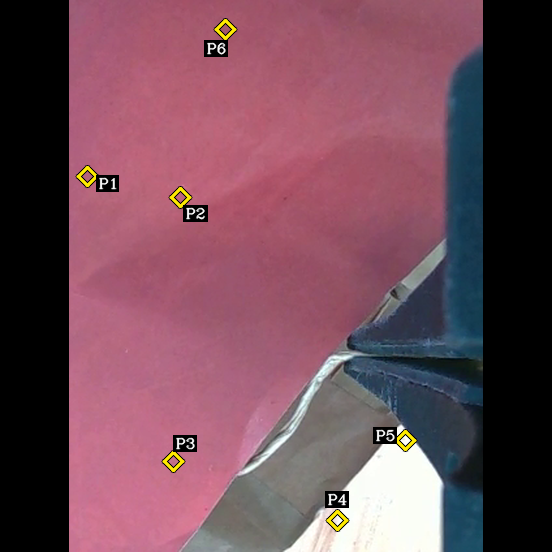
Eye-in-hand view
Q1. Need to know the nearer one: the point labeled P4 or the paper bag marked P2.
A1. The paper bag marked P2.

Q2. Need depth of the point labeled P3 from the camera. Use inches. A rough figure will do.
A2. ~6 inches.

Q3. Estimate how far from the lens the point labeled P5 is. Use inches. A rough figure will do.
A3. ~14 inches.

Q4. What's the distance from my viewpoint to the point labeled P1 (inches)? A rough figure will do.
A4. ~8 inches.

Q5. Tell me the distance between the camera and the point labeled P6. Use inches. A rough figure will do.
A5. ~8 inches.

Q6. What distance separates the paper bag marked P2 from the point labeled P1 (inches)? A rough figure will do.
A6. ~2 inches.

